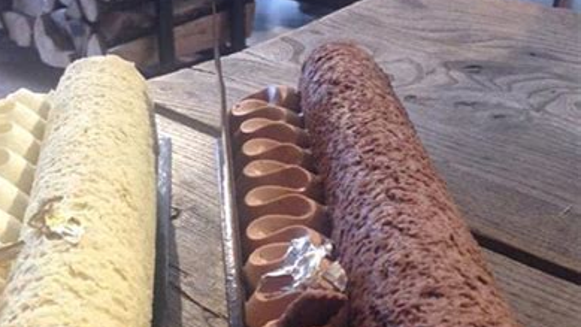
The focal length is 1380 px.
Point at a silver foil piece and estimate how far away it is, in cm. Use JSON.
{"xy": [306, 269], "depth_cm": 48.4}
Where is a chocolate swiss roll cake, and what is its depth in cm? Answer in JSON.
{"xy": [426, 303], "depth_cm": 42.6}
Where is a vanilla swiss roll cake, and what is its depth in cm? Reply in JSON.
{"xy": [76, 296], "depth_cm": 43.7}
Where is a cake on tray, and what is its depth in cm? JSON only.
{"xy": [377, 321], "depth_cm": 43.7}
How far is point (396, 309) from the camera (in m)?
0.432
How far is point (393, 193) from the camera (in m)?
0.492
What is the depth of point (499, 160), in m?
0.647
